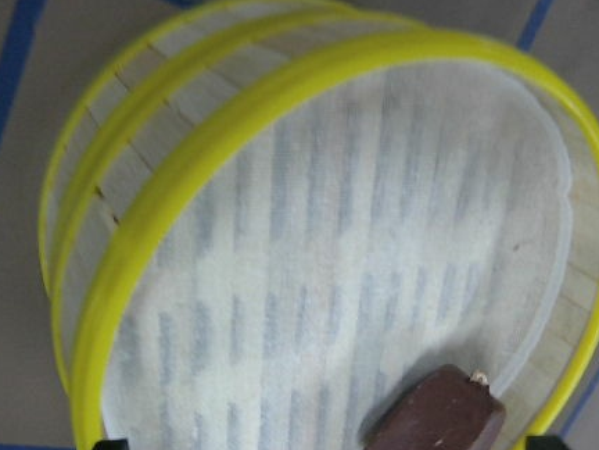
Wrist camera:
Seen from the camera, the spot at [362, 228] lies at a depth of 10 in.
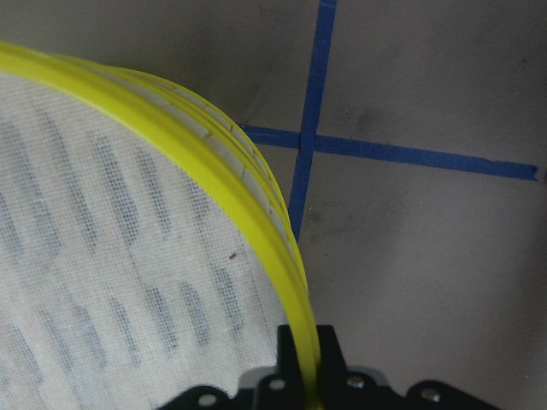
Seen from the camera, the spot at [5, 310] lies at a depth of 6 in.
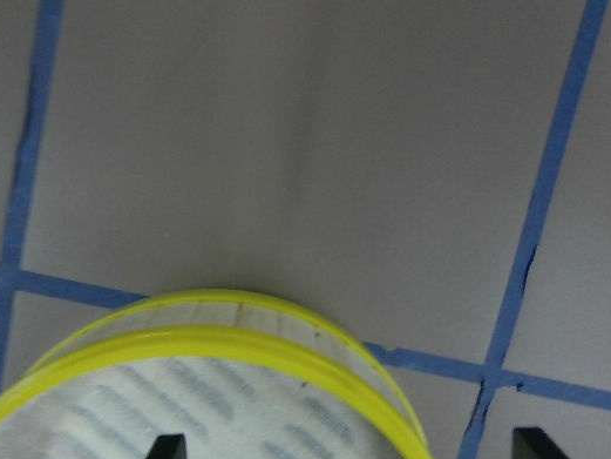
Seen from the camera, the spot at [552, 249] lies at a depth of 10 in.
